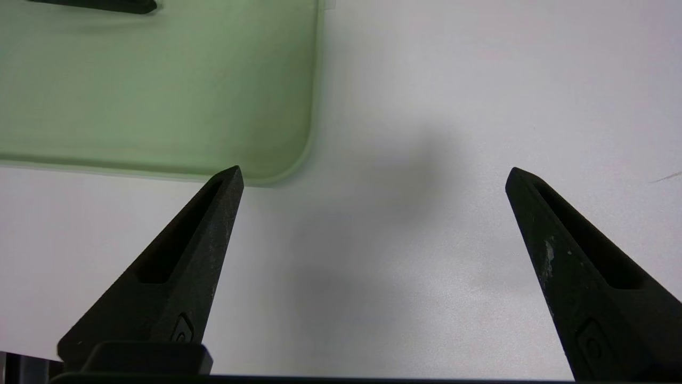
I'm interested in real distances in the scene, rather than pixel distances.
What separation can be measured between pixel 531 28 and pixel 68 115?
30.8 centimetres

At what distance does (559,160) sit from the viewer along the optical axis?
0.636ft

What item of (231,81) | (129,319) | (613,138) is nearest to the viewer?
(129,319)

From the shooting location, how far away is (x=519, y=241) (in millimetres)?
199

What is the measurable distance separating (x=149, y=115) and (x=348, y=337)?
0.648 ft

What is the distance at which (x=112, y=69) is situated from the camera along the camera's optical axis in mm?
237

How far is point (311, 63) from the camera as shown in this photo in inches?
8.40

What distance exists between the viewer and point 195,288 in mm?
86

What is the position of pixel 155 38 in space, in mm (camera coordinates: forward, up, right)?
(230, 105, -126)

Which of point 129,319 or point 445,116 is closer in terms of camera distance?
point 129,319

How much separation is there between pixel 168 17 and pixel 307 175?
0.142 m

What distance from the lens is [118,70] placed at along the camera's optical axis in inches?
9.28

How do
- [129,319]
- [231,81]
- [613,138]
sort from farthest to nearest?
[231,81], [613,138], [129,319]

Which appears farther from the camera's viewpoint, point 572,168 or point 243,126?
point 243,126

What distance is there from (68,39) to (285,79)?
0.164m

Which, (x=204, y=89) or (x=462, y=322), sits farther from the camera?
(x=204, y=89)

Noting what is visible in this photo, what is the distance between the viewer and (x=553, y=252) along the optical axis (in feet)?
0.286

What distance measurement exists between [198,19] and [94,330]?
21.8cm

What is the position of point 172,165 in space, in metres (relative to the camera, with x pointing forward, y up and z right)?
(0.231, 0.020, -0.115)

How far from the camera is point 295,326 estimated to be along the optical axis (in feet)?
0.730

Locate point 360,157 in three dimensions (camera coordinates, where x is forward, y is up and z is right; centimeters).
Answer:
(21.3, 2.3, 1.0)

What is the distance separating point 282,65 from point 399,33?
75mm

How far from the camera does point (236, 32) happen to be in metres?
0.221
